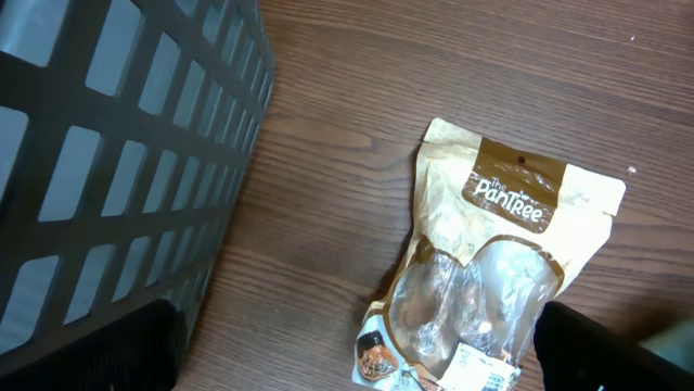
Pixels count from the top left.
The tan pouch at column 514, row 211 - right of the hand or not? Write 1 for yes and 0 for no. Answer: 1
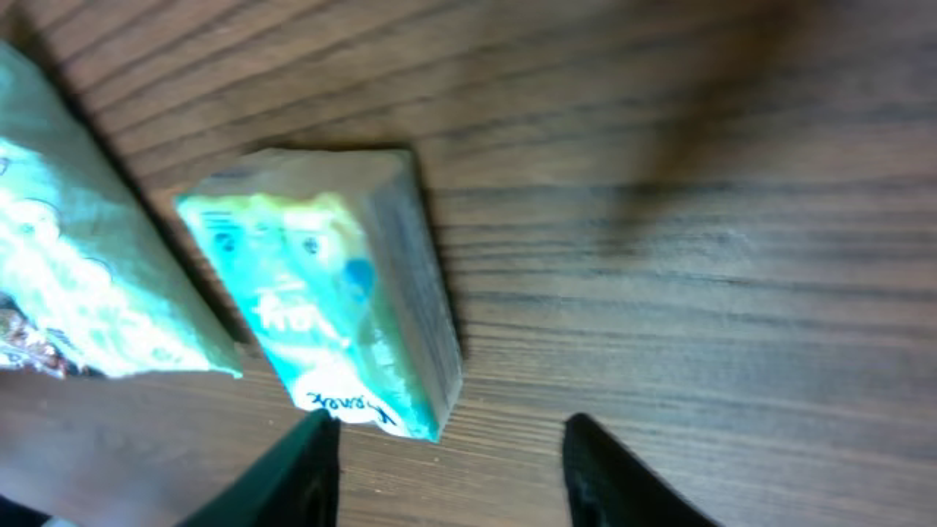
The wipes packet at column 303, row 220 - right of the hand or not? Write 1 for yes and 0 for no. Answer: 0
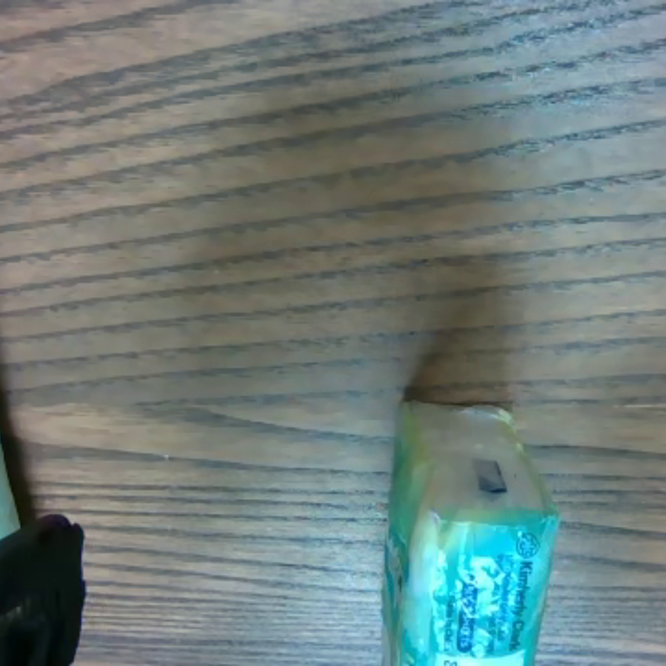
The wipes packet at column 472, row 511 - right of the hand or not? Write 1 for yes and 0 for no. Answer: 1
